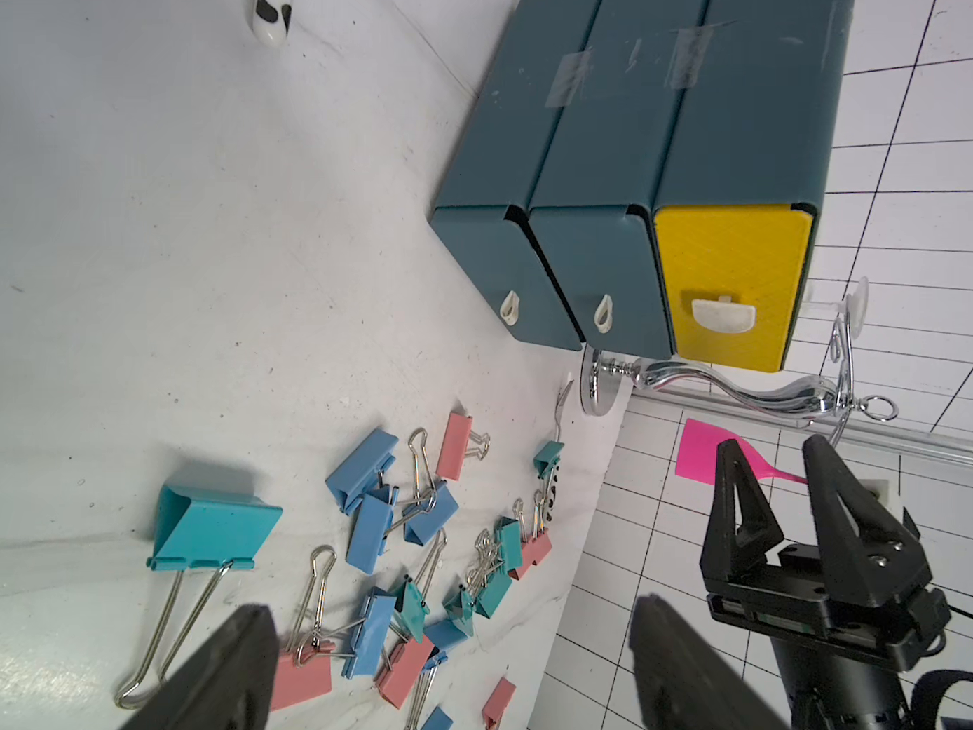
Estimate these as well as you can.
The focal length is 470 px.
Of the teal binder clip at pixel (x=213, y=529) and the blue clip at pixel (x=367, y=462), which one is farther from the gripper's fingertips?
the blue clip
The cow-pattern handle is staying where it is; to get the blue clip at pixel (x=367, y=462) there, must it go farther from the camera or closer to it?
closer
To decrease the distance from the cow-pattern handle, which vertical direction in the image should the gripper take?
up
